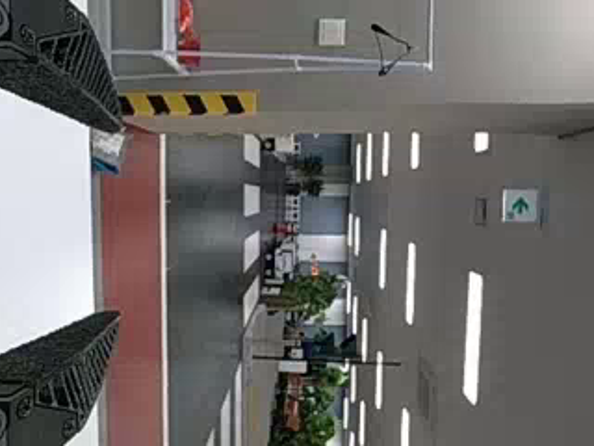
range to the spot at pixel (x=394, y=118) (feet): 7.2
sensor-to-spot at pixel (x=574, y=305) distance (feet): 8.4
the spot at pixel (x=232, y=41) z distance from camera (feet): 6.4
